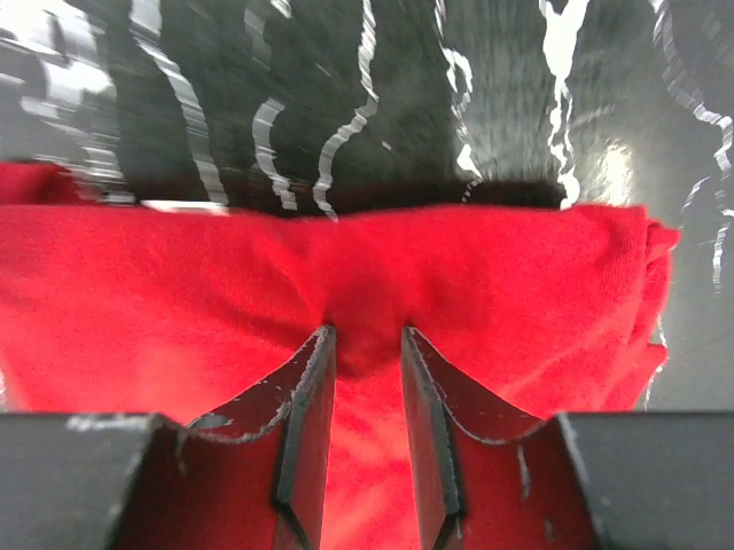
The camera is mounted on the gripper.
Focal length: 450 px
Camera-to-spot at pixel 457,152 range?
~0.171m
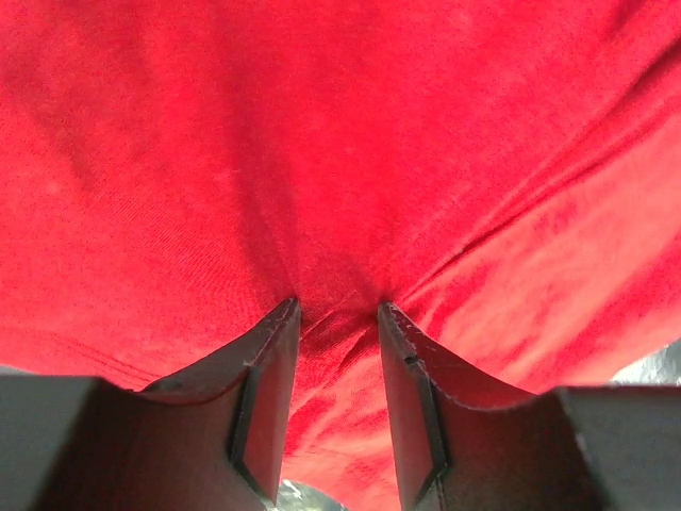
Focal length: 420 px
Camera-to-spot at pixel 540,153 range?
~0.130m
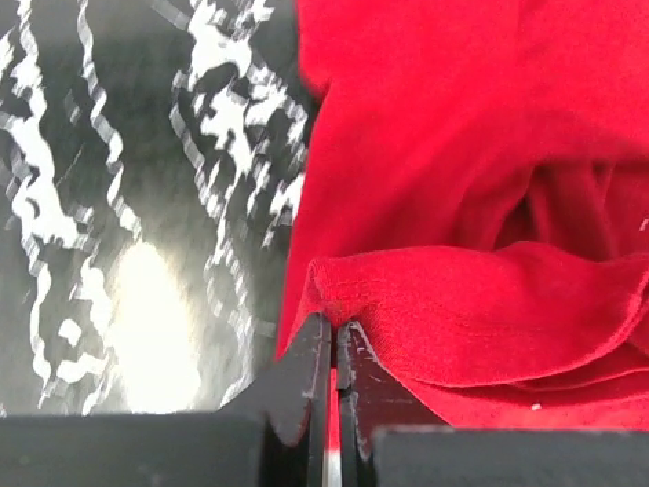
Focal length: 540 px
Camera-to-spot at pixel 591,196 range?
~0.270m
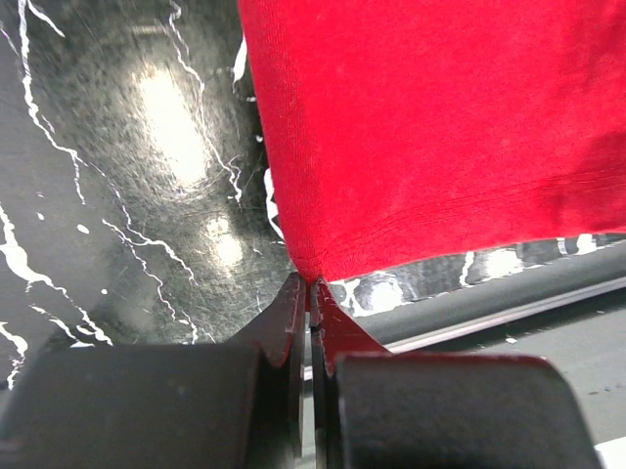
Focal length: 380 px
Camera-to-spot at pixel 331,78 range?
~0.120m
